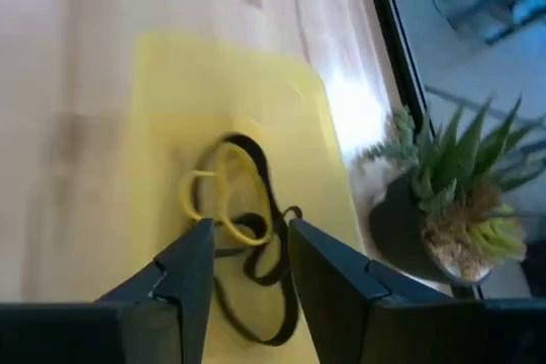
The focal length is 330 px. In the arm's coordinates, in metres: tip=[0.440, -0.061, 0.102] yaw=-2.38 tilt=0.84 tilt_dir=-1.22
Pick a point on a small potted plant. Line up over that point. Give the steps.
Small potted plant: pixel (444, 226)
Where the gripper would land: (172, 272)
Offset right in the picture: about 0.175 m
Offset up in the picture: about 0.032 m
Picture right, in the arm's axes = (cos(yaw), sin(yaw)) = (cos(-2.38), sin(-2.38)) = (-0.724, -0.690)
Picture up, in the arm's axes = (-sin(yaw), cos(yaw)) = (0.690, -0.724)
Move = offset right * picture right + offset up * picture up = 0.175 * (-0.724, -0.690) + 0.032 * (0.690, -0.724) = (-0.105, -0.144) m
New position = tip + move = (0.440, -0.061) + (-0.105, -0.144) = (0.335, -0.205) m
Distance to move = sqrt((-0.105)^2 + (-0.144)^2) = 0.178 m
Already lined up (within 0.02 m)? 0.178 >= 0.02, so no
